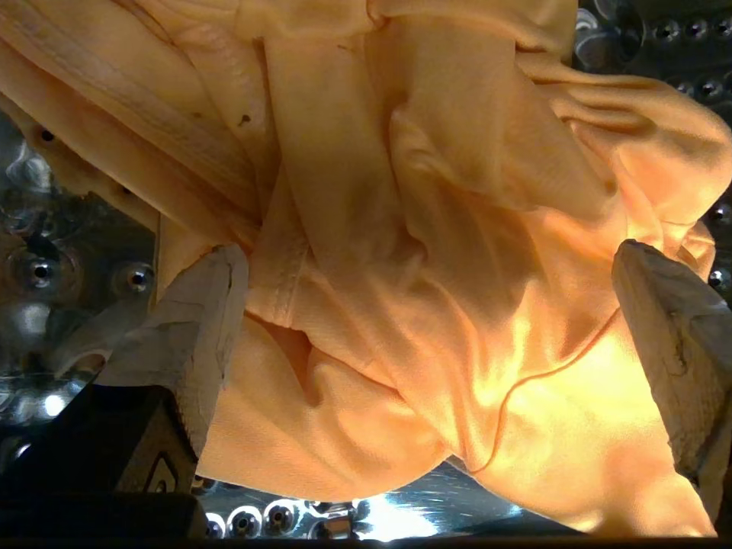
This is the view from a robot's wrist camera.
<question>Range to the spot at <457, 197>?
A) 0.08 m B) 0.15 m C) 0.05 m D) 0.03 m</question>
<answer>B</answer>
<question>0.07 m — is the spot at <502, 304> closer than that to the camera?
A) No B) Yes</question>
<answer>A</answer>
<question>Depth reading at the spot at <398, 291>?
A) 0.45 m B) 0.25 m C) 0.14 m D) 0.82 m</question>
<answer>C</answer>
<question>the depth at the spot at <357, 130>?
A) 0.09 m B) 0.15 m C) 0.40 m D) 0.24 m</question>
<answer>B</answer>
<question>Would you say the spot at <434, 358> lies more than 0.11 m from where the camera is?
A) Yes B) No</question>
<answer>A</answer>
